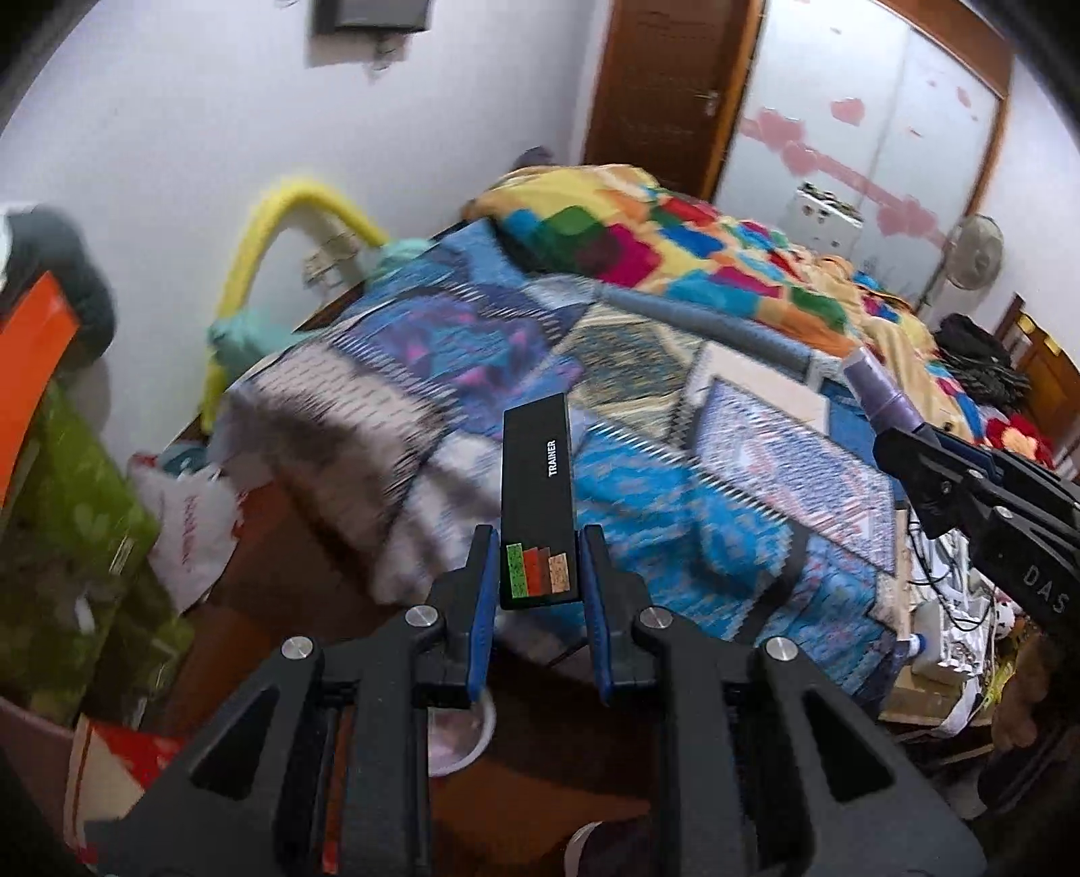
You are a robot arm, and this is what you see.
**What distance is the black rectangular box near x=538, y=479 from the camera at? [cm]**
12.5

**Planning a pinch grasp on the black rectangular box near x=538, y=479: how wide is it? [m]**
0.021

